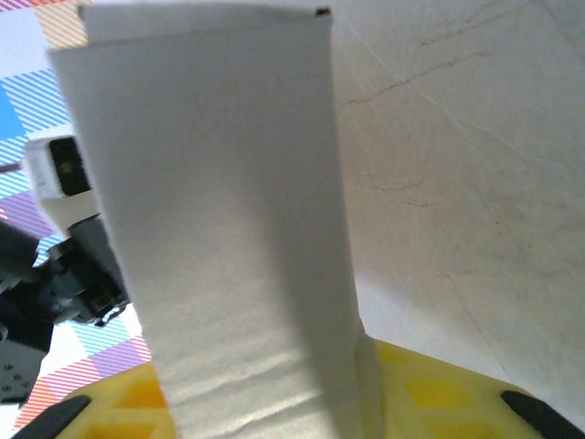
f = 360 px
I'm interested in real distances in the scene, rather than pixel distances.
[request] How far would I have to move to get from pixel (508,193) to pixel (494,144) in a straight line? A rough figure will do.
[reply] 12 millimetres
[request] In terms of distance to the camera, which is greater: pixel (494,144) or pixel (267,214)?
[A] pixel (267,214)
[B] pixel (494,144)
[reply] B
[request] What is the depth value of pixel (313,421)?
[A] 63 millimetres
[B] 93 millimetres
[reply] A
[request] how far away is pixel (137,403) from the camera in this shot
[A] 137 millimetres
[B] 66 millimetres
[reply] B
